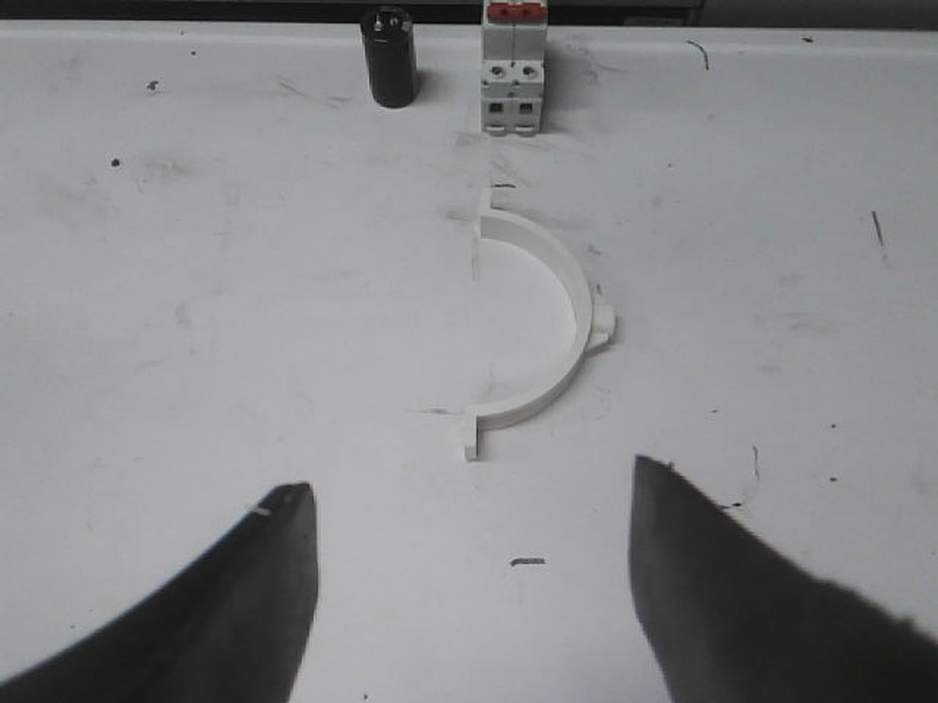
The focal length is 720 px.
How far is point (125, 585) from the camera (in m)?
0.33
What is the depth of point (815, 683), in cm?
6.2
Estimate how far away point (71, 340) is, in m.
0.38
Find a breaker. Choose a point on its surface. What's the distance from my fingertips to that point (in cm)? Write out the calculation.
Where the fingertips would meet: pixel (483, 532), depth ≈ 11.7 cm
Breaker: pixel (513, 25), depth ≈ 39.3 cm
Forward = object depth − fingertip depth = 39.3 − 11.7 = 27.6 cm
Right of the fingertips ≈ 2.3 cm
Down from the fingertips ≈ -19.9 cm
Straight-line distance = √(forward² + right² + down²) = √(27.6² + 2.3² + (-19.9)²) = 34.1 cm
